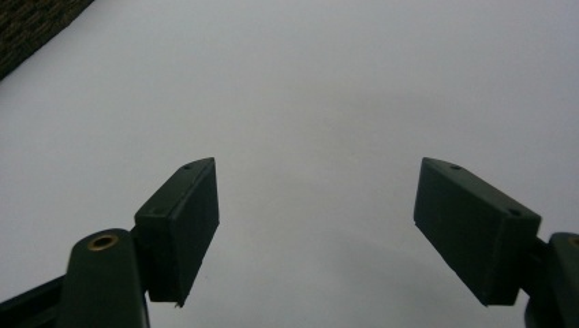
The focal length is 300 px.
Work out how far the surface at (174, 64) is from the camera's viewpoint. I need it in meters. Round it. Roughly 0.26 meters
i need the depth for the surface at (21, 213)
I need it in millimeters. Roughly 219 millimeters
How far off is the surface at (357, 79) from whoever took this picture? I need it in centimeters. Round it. Roughly 20 centimeters
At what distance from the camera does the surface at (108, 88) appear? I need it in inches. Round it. Roughly 11 inches
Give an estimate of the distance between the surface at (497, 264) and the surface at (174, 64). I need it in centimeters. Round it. Roughly 27 centimeters
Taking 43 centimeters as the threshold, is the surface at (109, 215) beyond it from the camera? No
